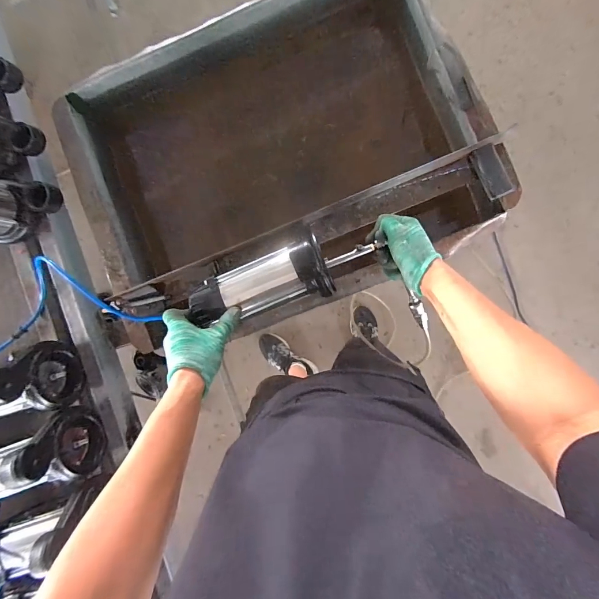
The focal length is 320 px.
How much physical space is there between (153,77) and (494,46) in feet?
4.943

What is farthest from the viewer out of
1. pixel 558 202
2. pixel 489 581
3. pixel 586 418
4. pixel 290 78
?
pixel 558 202

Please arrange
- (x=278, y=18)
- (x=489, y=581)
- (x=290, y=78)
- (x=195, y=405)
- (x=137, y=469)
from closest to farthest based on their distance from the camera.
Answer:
(x=489, y=581) → (x=137, y=469) → (x=195, y=405) → (x=278, y=18) → (x=290, y=78)

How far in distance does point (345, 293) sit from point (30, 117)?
78.4 centimetres

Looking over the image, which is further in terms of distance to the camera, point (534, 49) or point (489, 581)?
point (534, 49)

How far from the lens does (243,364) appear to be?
146.8cm

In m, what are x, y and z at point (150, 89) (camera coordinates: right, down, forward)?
(-0.314, -0.444, 0.662)

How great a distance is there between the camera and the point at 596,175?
1.245m

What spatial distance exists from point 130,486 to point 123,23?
204.6 centimetres

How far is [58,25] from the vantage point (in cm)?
142.5

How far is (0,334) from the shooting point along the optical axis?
70.5 centimetres

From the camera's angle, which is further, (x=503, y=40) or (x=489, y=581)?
(x=503, y=40)

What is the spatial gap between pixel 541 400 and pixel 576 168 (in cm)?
139.5

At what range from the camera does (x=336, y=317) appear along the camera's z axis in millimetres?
1429

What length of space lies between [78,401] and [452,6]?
2018 millimetres

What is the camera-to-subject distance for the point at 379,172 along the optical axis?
0.773 m

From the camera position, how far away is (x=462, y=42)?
1386mm

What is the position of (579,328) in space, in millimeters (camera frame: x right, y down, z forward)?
(1104, 112, 1260)

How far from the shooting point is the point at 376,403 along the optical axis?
40.3cm

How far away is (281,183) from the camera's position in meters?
0.789

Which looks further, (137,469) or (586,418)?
(137,469)

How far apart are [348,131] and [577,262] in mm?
1211

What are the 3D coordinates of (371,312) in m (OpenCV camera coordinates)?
(0.312, 0.049, 1.392)
